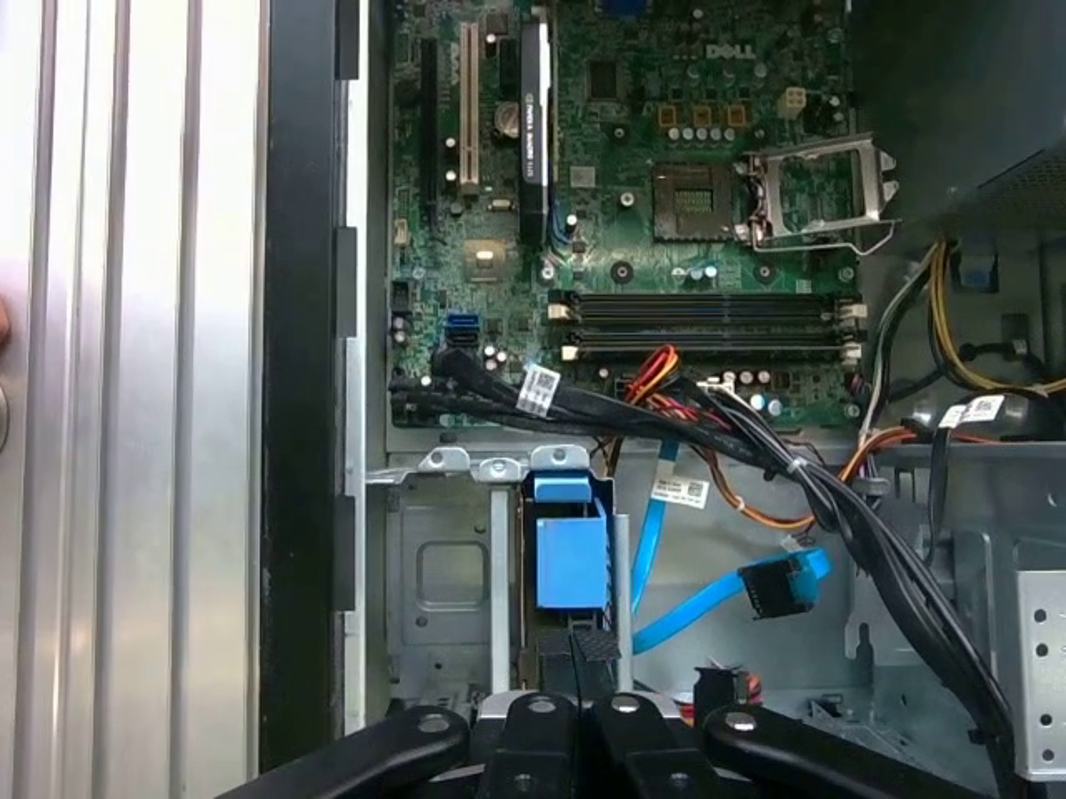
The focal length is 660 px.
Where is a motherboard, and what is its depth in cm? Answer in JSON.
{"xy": [587, 198], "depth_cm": 34.7}
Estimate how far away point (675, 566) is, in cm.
35.3
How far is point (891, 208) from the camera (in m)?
0.32
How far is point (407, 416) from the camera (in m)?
0.34
